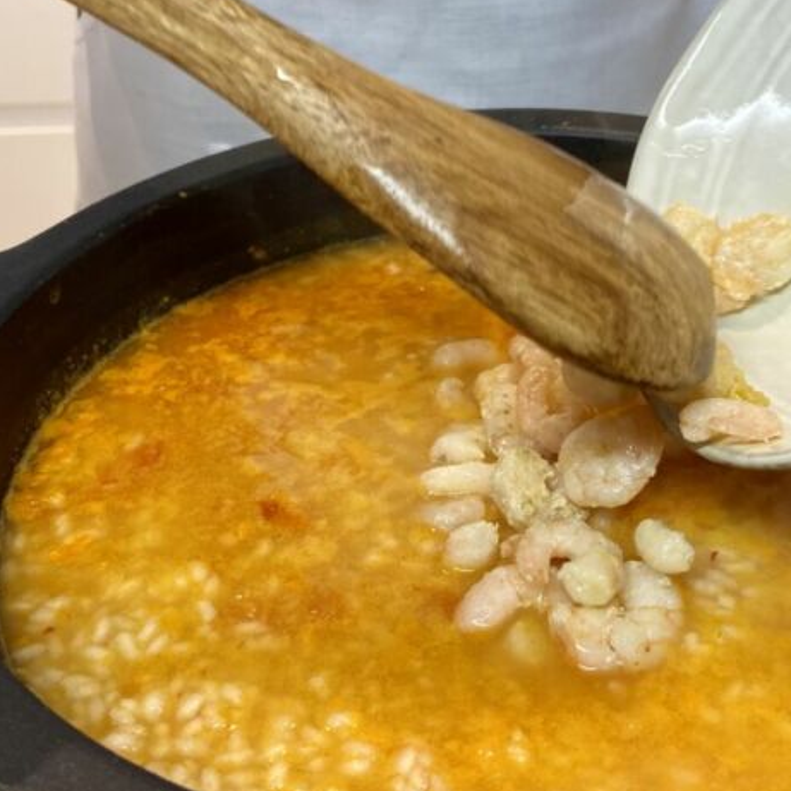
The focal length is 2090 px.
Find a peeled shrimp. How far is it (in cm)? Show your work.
Pixel: (621, 623)
Edge pixels: (561, 646), (682, 603)
Span in the image = √((682 − 561)² + (646 − 603)²) = 128 px
Real span ≈ 3.1 cm
Depth = focal length × real span / span in the image = 2090 × 3.1 / 128 = 50.6 cm
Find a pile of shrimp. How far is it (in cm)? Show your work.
Pixel: (565, 500)
Edge pixels: (489, 342), (640, 668)
Span in the image = √((640 − 489)² + (668 − 342)²) = 359 px
Real span ≈ 9.1 cm
Depth = focal length × real span / span in the image = 2090 × 9.1 / 359 = 53.0 cm
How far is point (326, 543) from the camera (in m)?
0.539
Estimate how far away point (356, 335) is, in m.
0.621
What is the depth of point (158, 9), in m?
0.470
